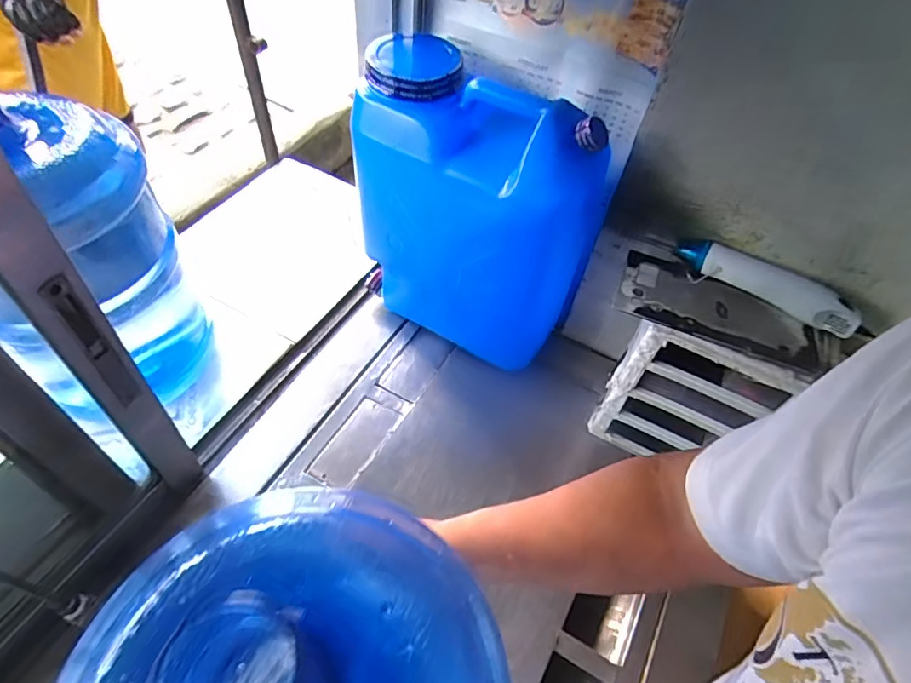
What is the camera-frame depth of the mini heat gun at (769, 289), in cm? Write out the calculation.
Edges: (679, 243), (860, 325)
Physical span across the line of sight ≈ 24.8 cm
Span in the image = √((860 - 679)² + (325 - 243)²) = 199 px
Focal length ≈ 530 px
Depth = focal length × physical span / span in the image = 530 × 24.8 / 199 = 66.1 cm
